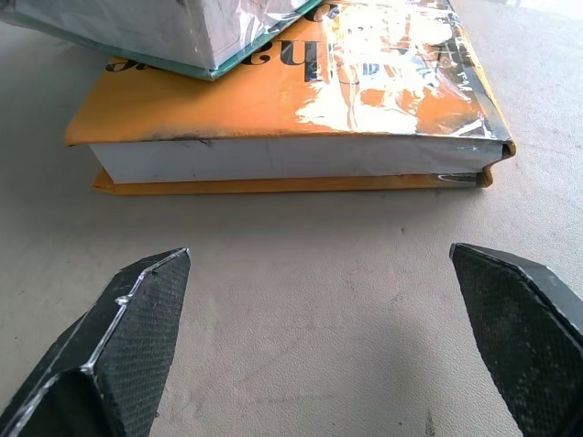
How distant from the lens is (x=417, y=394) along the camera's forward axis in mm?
100

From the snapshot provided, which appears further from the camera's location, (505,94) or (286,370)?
(505,94)

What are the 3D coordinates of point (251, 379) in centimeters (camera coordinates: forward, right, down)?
(10.4, -1.2, 4.7)

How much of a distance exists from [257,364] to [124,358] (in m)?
0.051

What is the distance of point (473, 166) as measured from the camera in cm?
13.9

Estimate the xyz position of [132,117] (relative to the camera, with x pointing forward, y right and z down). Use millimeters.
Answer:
(134, -60, -38)

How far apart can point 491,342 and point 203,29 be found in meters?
0.127

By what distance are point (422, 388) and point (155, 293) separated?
0.251 feet

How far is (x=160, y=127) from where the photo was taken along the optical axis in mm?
130

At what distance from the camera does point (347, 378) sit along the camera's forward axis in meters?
0.103

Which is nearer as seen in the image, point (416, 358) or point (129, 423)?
point (129, 423)

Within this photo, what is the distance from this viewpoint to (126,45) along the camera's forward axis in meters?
0.149

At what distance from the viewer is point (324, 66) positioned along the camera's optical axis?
15.0 centimetres

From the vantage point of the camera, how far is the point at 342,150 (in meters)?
0.132

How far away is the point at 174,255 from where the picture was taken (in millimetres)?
92

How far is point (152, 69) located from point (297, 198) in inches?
3.32

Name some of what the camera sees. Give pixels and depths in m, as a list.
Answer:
- orange-yellow book (291, 107): 0.134 m

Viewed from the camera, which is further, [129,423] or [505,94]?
[505,94]
